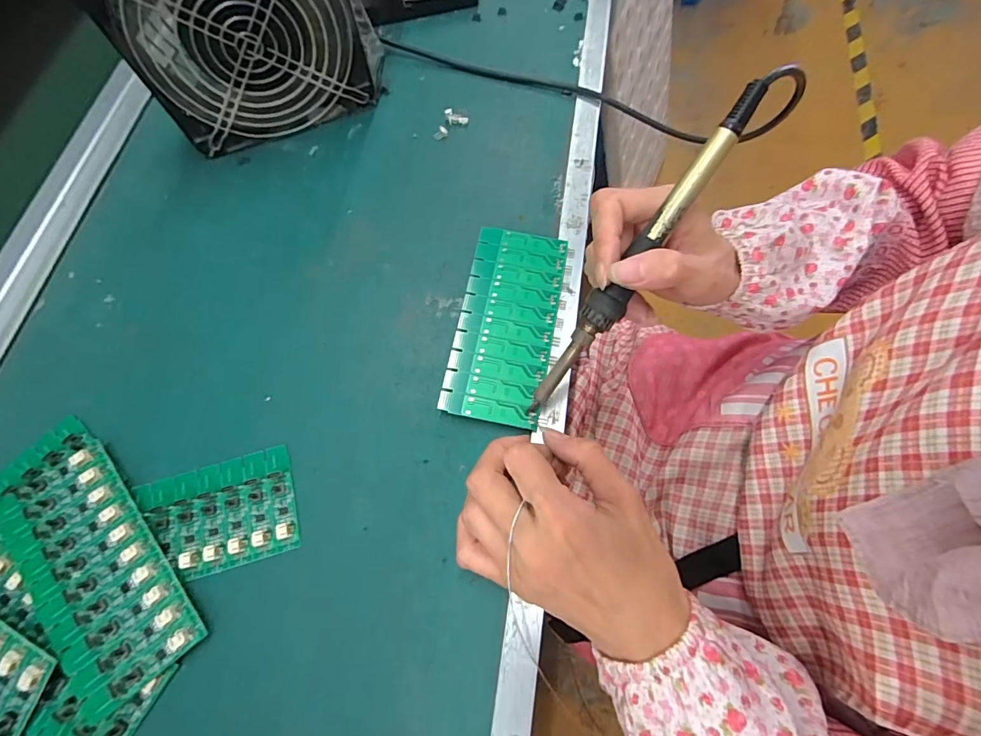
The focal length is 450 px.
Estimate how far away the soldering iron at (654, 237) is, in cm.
24.5
